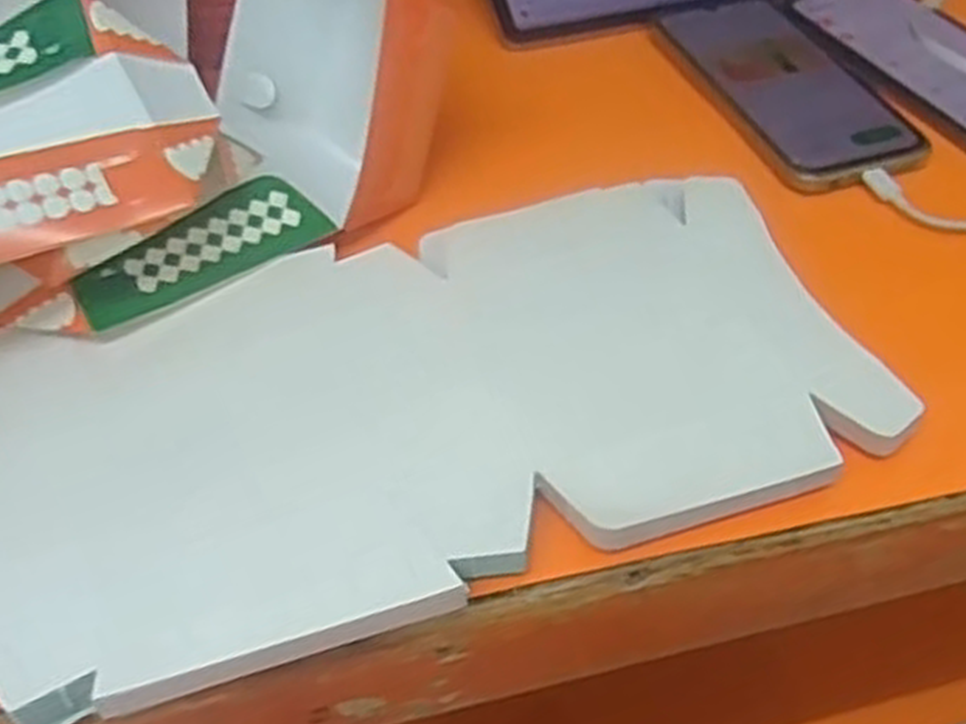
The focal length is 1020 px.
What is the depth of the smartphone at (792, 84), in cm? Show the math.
Edges: (656, 22), (928, 151)
True size across the view ≈ 16.2 cm
Size in the image = √((928 - 656)² + (151 - 22)²) = 301 px
Distance from the camera = focal length × true size / size in the image = 1020 × 16.2 / 301 = 54.9 cm
